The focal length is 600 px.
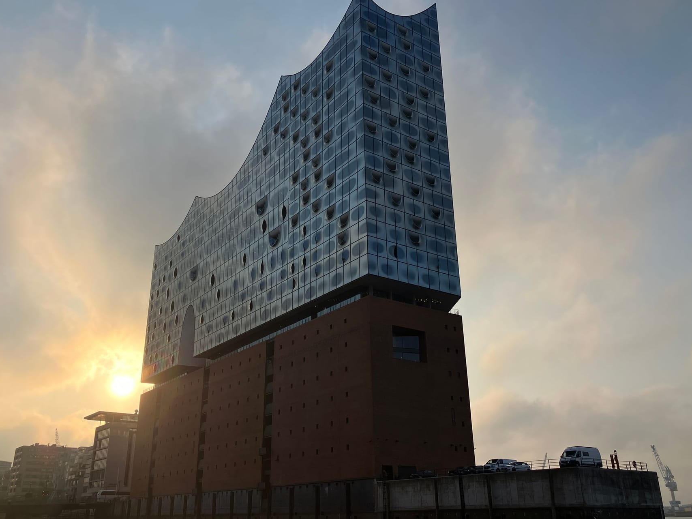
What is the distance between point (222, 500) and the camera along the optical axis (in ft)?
249

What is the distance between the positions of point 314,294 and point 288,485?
2038 cm

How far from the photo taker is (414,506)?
1940 inches

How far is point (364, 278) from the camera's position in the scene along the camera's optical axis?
60.2 meters

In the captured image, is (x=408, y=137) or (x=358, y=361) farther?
(x=408, y=137)

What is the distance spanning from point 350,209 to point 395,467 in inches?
1048

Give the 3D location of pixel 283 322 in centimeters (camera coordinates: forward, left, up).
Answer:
(7473, 785, -792)

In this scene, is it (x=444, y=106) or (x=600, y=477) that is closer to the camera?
(x=600, y=477)

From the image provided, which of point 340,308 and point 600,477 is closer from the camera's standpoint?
point 600,477

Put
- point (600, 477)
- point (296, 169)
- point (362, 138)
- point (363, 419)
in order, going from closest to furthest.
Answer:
point (600, 477), point (363, 419), point (362, 138), point (296, 169)

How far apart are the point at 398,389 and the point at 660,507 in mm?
23011

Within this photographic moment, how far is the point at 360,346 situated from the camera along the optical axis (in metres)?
57.9

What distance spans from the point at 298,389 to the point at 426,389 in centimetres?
1439

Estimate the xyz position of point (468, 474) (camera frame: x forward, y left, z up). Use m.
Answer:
(46.20, -9.45, -16.58)

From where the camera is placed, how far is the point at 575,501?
39.5m

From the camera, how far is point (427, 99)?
74.8m

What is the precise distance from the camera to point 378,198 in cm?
6343

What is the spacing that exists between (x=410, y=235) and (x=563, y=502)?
31794mm

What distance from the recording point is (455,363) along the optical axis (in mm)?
63151

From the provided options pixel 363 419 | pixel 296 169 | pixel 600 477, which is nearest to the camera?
pixel 600 477

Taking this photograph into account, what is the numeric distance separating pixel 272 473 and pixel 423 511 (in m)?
22.6

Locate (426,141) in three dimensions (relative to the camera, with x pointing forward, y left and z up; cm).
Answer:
(7183, -964, 1416)

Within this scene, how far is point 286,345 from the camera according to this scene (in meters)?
69.6
